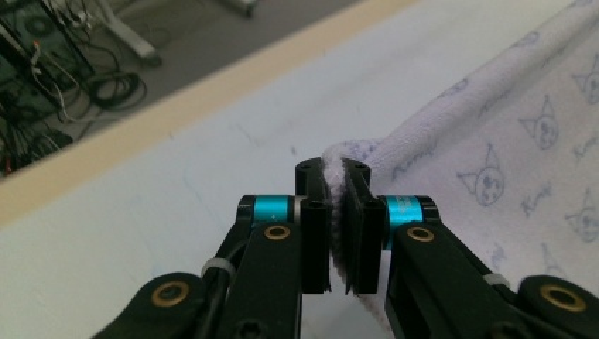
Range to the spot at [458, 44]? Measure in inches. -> ~14.5 inches
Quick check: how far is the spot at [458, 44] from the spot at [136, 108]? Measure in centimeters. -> ~121.6 centimeters
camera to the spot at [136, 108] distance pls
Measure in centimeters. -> ~123.1 centimeters
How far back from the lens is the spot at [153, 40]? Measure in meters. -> ~1.492 meters
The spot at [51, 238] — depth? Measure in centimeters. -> ~24.5 centimeters
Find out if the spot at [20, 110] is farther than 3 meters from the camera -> Nope
